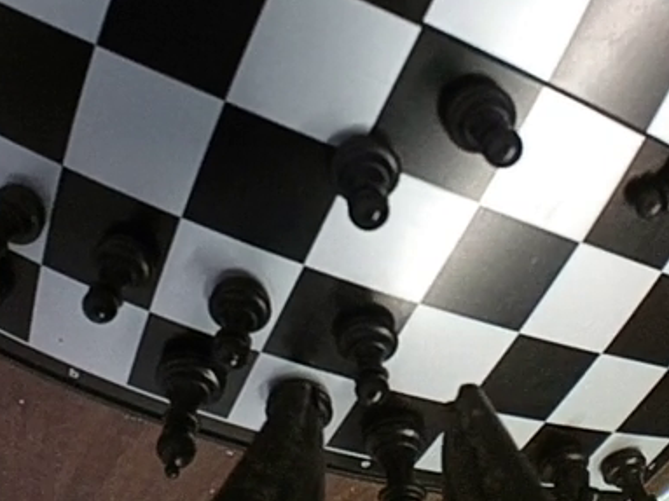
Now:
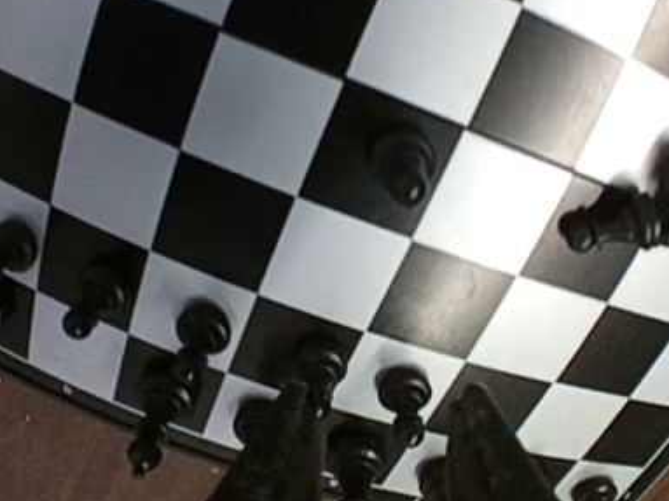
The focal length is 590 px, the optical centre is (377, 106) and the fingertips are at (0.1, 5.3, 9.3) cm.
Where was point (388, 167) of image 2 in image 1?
[476, 125]
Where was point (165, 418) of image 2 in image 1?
[194, 405]
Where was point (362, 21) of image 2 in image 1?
out of view
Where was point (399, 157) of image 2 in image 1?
[484, 114]
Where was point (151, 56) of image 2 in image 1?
out of view
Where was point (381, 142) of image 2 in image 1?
[459, 97]
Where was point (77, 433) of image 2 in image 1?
[77, 417]
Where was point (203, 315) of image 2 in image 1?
[241, 290]
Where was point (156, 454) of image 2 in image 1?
[189, 449]
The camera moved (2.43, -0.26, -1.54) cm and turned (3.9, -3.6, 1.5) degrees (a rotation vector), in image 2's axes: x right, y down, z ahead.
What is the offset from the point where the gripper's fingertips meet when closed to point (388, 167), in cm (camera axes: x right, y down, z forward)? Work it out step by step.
In image 1: (476, 125)
Lens distortion: small
With the camera's turn undone = (476, 125) rotated by (-3.9, 3.6, -1.5) degrees = (516, 163)
Parallax in x = 516 - 388 = 128 px
Pixels from centre = 516 - 377 = 139 px
Depth = (focal length * move right - pixels from centre * move ahead) / parallax = (590 * 2.43 - 139 * (-1.54)) / 128 = (1433.7 - (-214.06)) / 128 = 1647.76 / 128 = 12.9 cm
Right of the camera = (x - centre x) * depth / focal length = (388 - 377) * 12.9 / 590 = 0.2 cm
Down from the camera = (y - centre y) * depth / focal length = (167 - 106) * 12.9 / 590 = 1.3 cm
From the fingertips = (right, down, depth) - fingertips = (0.2, 1.3, 12.9) - (0.1, 5.3, 9.3) = (0.1, -4.0, 3.6) cm
Would the fingertips close on that exact spot? no
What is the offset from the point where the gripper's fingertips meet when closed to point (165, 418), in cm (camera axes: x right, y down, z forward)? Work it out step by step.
In image 1: (194, 405)
Lens distortion: too large to triangulate
Estimated depth ~ 14.7 cm
Right of the camera ~ -6.1 cm
Down from the camera ~ 9.0 cm
From the fingertips = (right, down, depth) - fingertips = (-6.1, 9.0, 14.7) - (0.1, 5.3, 9.3) = (-6.2, 3.7, 5.4) cm
Would the fingertips close on that exact spot? no
